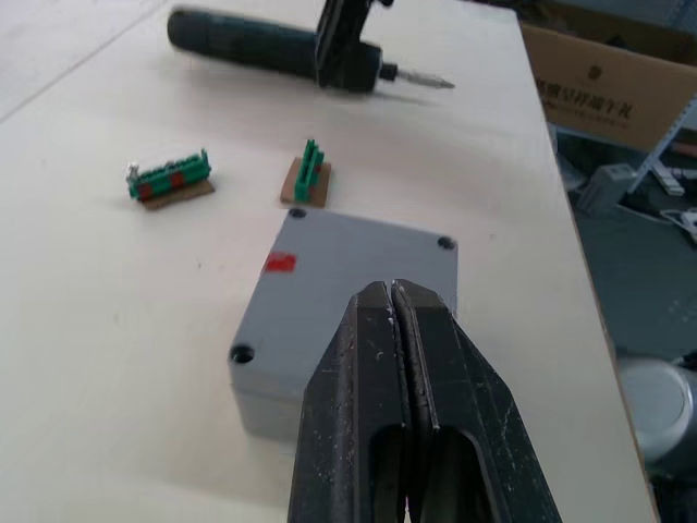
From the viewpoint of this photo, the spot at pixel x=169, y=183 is 251 millimeters away.
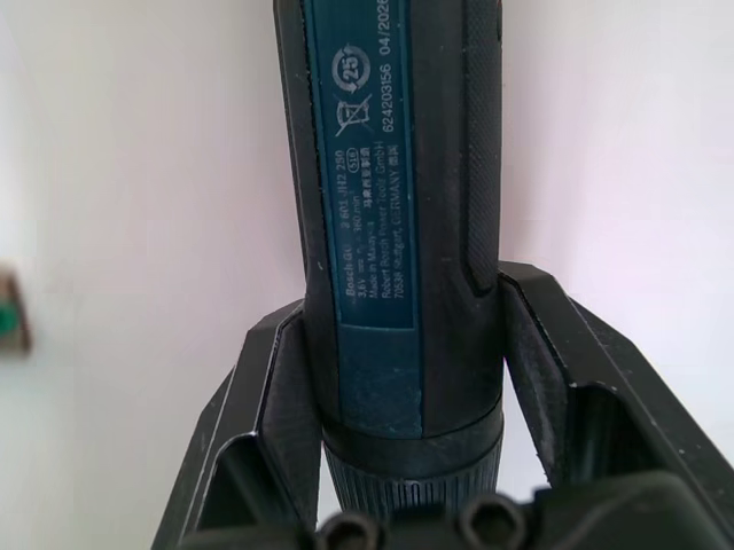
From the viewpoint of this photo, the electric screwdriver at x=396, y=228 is 67 millimeters away.
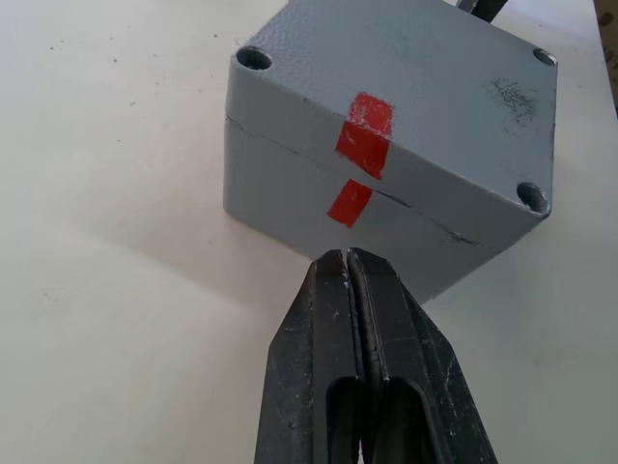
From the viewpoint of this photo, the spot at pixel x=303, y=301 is 75 millimeters away.
